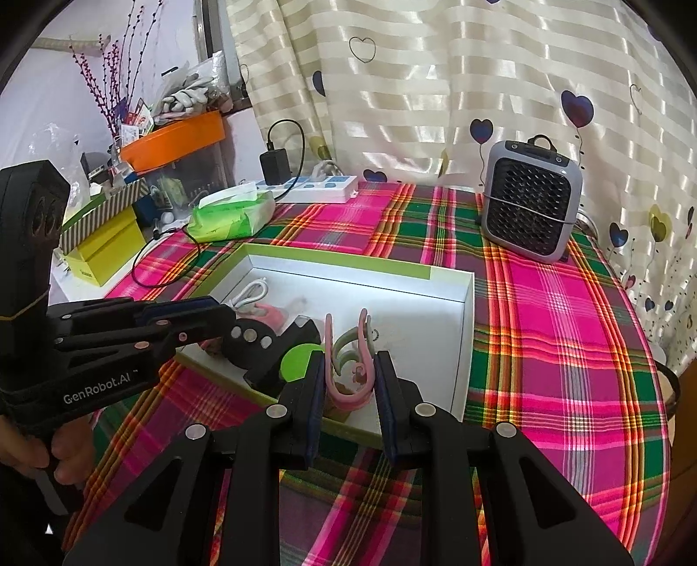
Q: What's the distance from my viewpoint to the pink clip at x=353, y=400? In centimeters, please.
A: Roughly 10.2 centimeters
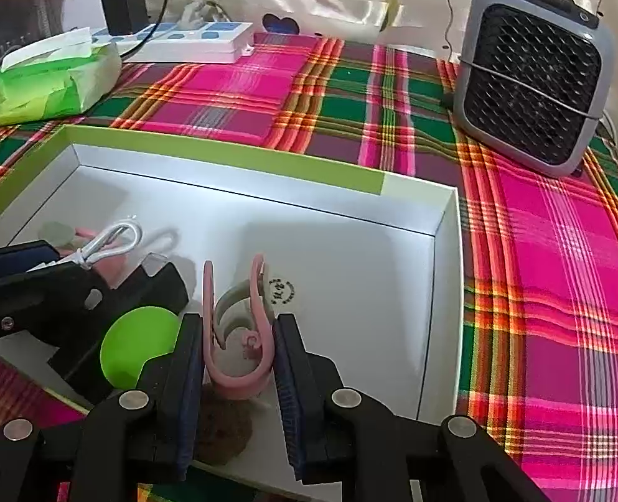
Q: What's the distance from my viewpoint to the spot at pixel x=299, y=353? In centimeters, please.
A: Roughly 10.1 centimeters
